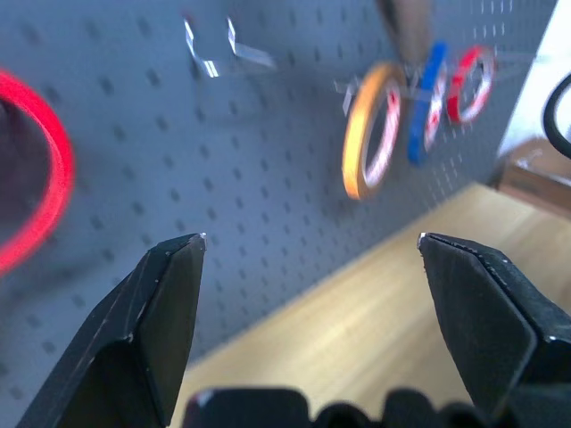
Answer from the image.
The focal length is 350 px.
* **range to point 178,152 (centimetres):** 21.3
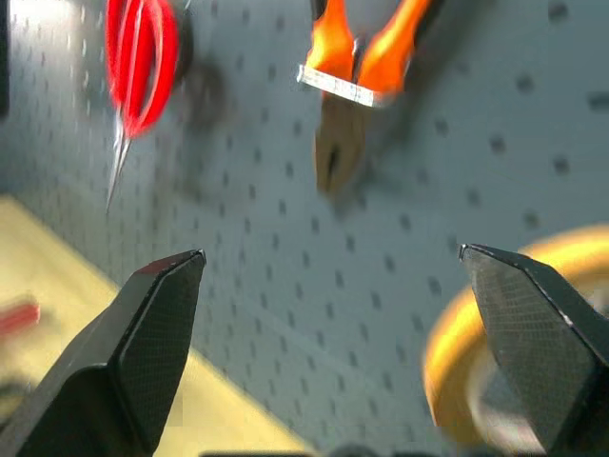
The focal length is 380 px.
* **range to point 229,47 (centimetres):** 21.2
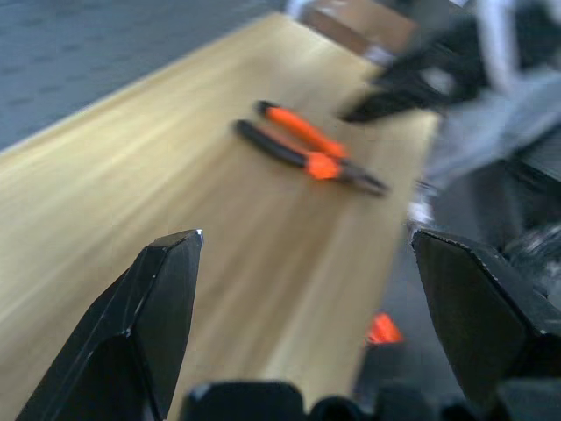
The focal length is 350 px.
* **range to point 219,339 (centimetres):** 21.0
